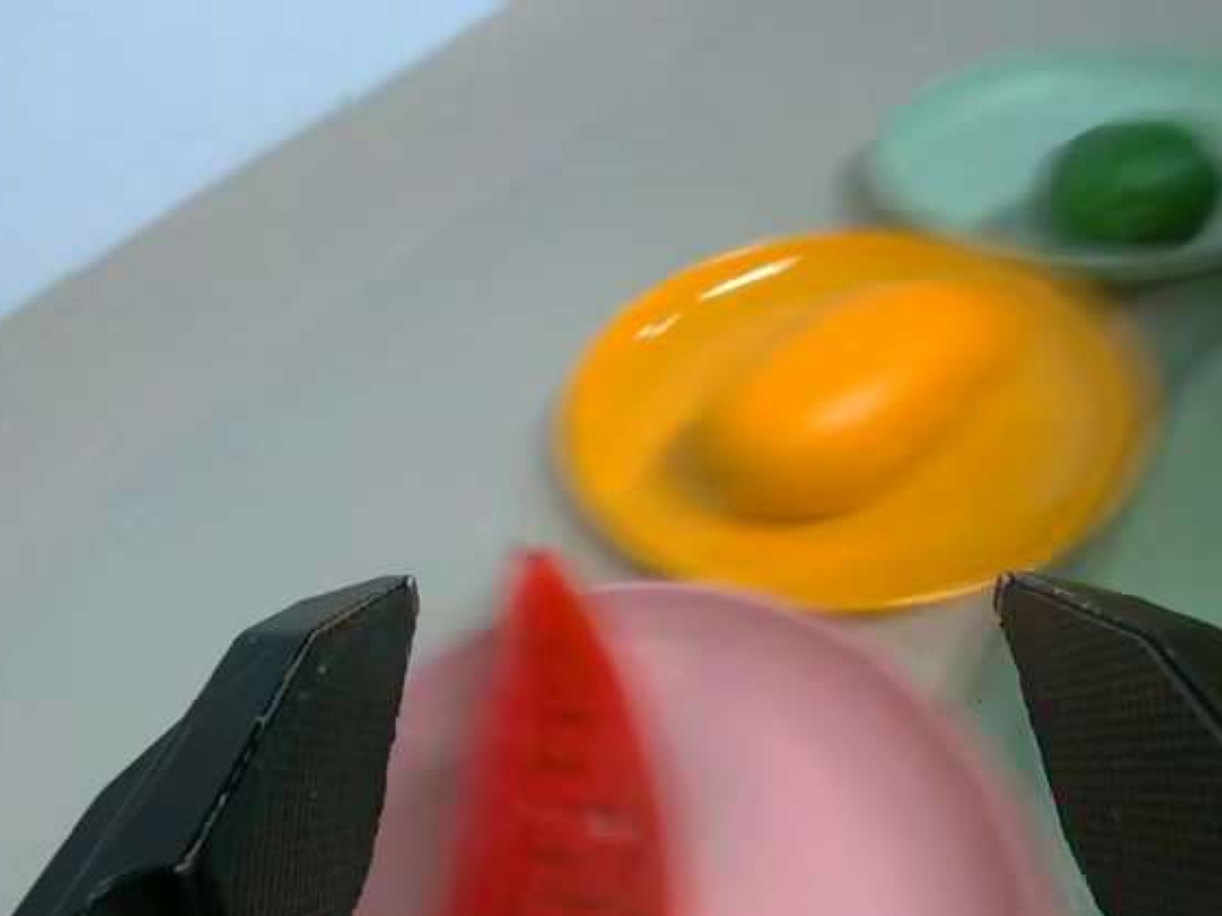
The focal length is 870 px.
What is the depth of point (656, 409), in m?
0.332
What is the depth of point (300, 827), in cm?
6.9
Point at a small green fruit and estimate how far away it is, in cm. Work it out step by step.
Position in the image: (1129, 180)
Edge pixels: (1135, 121), (1135, 245)
Size in pixels = 245 - 121 = 124 px
True size ≈ 5.0 cm
Depth = focal length × true size / size in pixels = 870 × 5.0 / 124 = 35.1 cm
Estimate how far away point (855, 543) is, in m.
0.276
